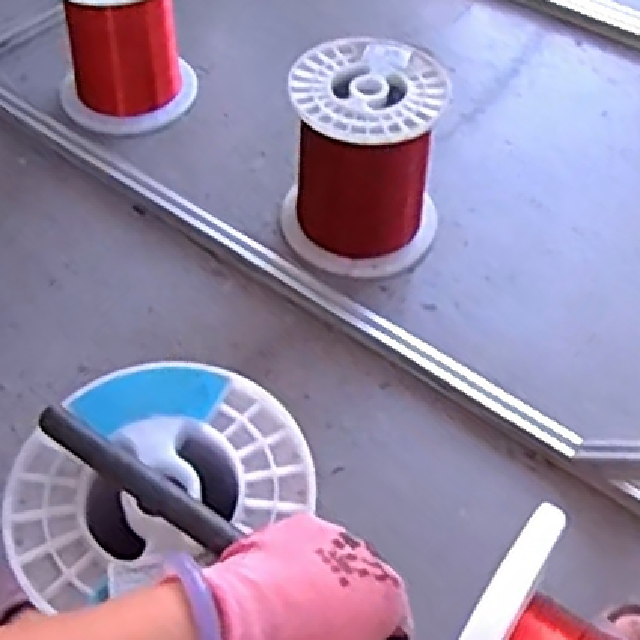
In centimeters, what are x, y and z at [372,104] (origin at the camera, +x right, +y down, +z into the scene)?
(6.3, -25.7, 109.9)

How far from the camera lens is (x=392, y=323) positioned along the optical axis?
3.933 ft

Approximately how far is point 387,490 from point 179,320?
32.5cm

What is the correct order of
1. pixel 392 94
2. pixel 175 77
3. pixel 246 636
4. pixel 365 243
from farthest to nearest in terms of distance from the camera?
pixel 175 77 > pixel 365 243 > pixel 392 94 > pixel 246 636

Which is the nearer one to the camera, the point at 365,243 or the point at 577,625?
the point at 577,625

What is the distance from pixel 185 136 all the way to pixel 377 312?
1.399 ft

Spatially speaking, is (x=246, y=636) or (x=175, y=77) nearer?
(x=246, y=636)

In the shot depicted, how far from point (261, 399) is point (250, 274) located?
0.653 meters

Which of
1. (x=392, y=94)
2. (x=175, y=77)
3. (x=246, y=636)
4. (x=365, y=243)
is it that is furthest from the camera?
(x=175, y=77)

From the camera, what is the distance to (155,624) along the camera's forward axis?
16.04 inches

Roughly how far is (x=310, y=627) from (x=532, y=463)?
0.657 metres

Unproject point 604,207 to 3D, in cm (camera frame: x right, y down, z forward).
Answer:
(41.2, -16.6, 136.7)

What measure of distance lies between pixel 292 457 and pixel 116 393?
0.372 feet

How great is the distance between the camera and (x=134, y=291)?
117.0cm

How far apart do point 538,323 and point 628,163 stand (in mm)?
377

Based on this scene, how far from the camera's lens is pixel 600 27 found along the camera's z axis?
1.568 m

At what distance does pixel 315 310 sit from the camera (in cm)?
119.9

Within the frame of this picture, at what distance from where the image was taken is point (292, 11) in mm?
1631

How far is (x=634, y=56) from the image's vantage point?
1.542 meters

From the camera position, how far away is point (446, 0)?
1611mm

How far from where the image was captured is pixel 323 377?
1134mm

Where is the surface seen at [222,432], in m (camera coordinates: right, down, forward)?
(-0.058, 0.065, 0.564)

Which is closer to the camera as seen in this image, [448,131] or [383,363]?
[383,363]
